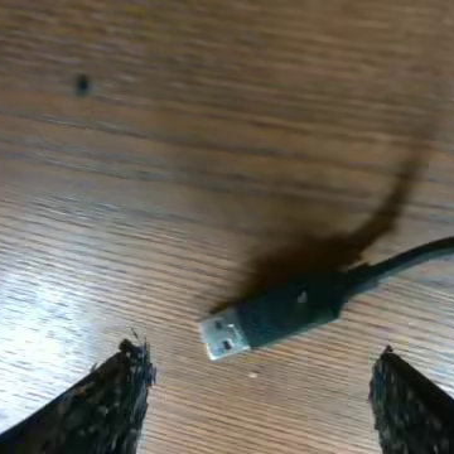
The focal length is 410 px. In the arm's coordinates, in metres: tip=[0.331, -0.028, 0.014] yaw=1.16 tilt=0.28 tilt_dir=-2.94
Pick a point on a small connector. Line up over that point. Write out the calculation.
Small connector: pixel (299, 304)
Going straight down, the gripper lands at: (272, 344)
Error right in the image ≈ 0.006 m
Error up in the image ≈ 0.010 m
Image right, in the arm's axes = (cos(yaw), sin(yaw)) = (cos(1.16), sin(1.16)) = (0.399, 0.917)
Image up, in the arm's axes = (-sin(yaw), cos(yaw)) = (-0.917, 0.399)
Move = error right × image right + error up × image up = 0.006 × (0.399, 0.917) + 0.010 × (-0.917, 0.399) = (-0.007, 0.009) m
New position = tip + move = (0.331, -0.028) + (-0.007, 0.009) = (0.324, -0.019) m
Length of the move = √((-0.007)² + 0.009²) = 0.011 m
Lined up before moving (within 0.02 m)? 0.011 < 0.02, so yes
